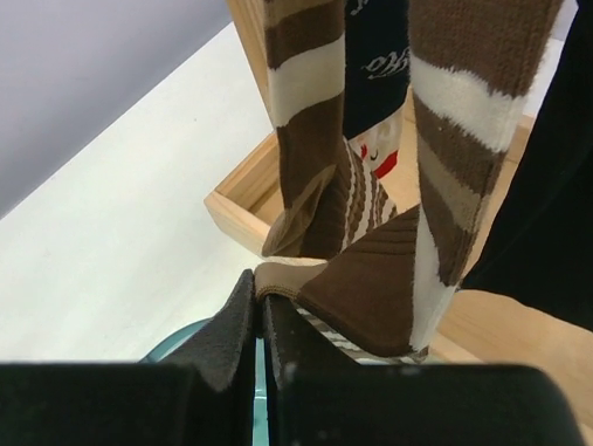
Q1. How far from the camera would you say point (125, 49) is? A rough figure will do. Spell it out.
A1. Six hundred fifty-two millimetres.

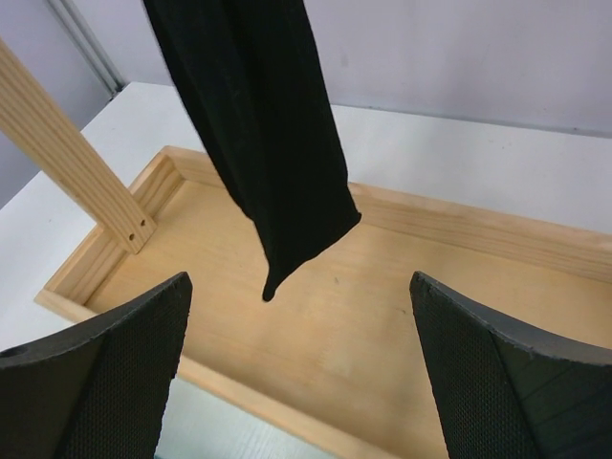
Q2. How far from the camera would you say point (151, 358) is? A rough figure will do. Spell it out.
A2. One hundred nine millimetres.

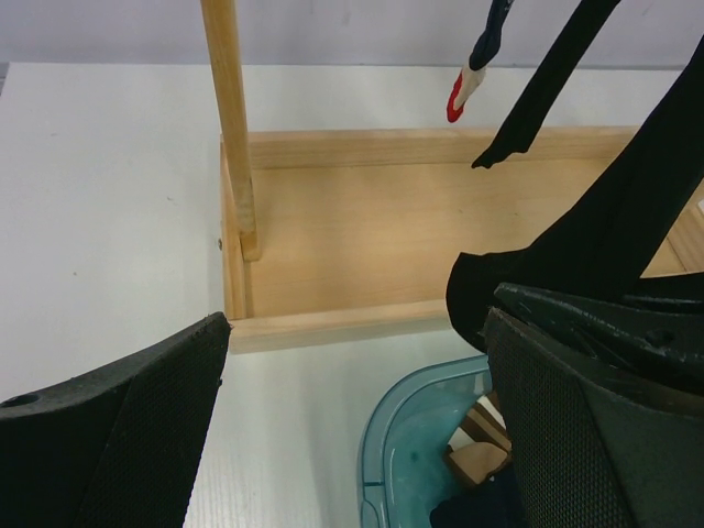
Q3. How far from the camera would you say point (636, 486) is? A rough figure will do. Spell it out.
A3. Sixty-six millimetres.

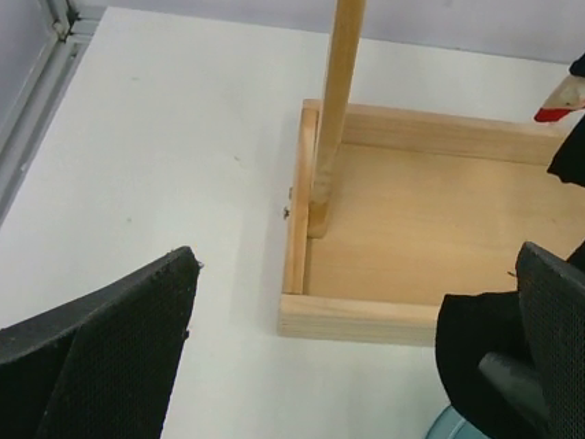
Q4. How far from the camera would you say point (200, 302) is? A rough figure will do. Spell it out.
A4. Four hundred eighty-two millimetres.

